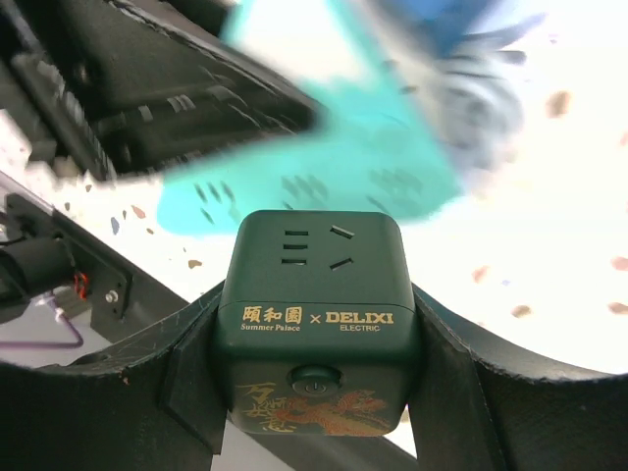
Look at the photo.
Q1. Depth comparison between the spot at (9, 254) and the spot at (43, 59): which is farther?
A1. The spot at (9, 254)

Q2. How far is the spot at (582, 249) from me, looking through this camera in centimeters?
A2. 24.7 cm

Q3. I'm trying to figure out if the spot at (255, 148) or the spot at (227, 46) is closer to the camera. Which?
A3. The spot at (227, 46)

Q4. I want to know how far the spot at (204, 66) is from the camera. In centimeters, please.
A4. 12.8 cm

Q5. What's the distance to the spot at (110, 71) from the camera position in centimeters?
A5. 12.5 cm

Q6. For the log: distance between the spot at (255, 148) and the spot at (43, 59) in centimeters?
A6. 7.5 cm

